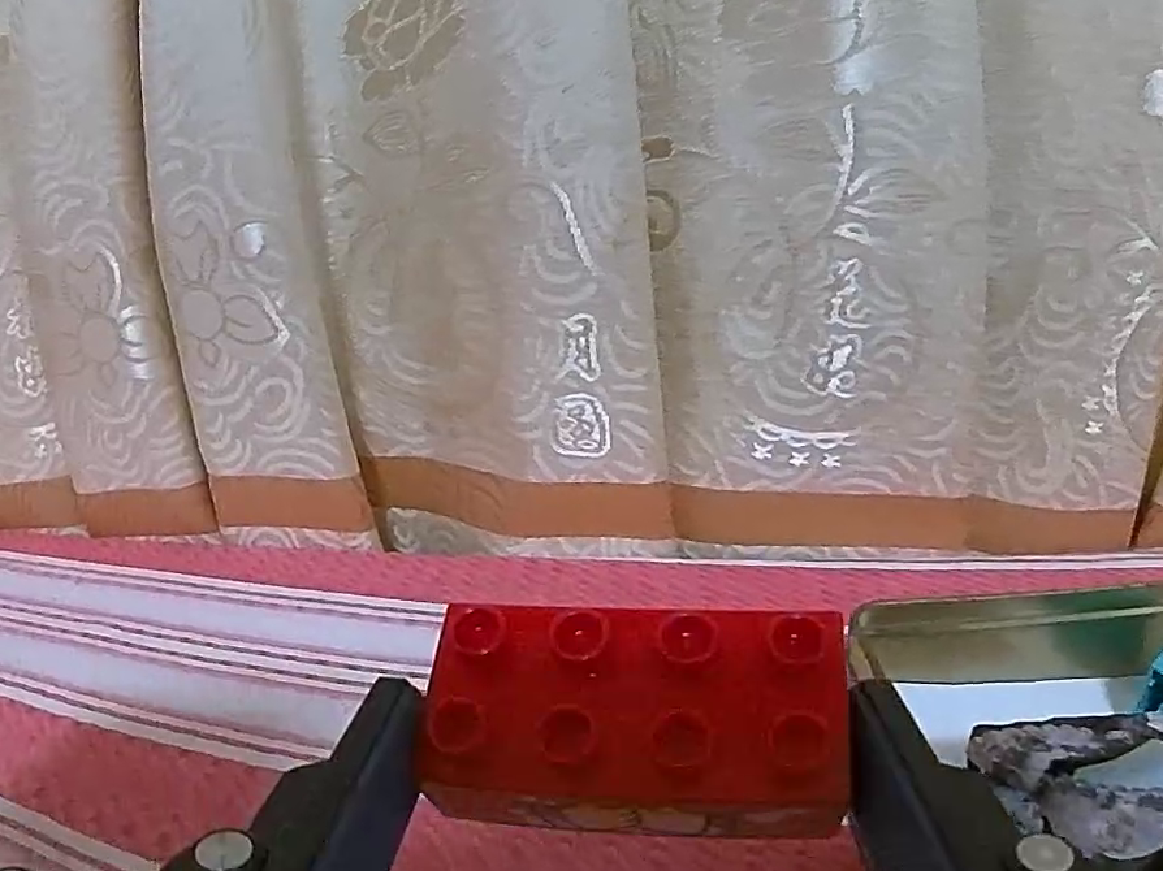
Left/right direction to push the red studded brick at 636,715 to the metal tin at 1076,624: right.
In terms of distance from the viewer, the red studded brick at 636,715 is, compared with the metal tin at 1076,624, closer.
